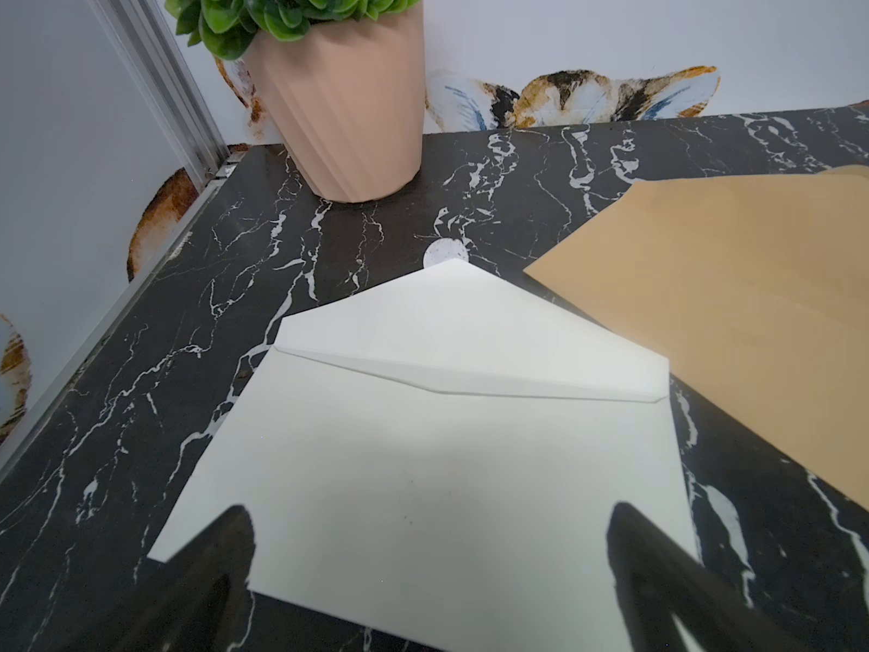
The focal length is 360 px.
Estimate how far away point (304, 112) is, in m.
0.24
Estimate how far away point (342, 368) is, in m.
0.20
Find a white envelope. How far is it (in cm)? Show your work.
Pixel: (445, 426)
Edges: (244, 390), (694, 534)
Apparent size = sqrt((694 - 244)^2 + (534 - 390)^2) = 472 px
Real size: about 22.0 cm
Depth = focal length * real size / apparent size = 360 * 22.0 / 472 = 16.8 cm
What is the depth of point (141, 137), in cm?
36.3
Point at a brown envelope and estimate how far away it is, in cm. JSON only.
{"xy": [793, 288], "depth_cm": 20.5}
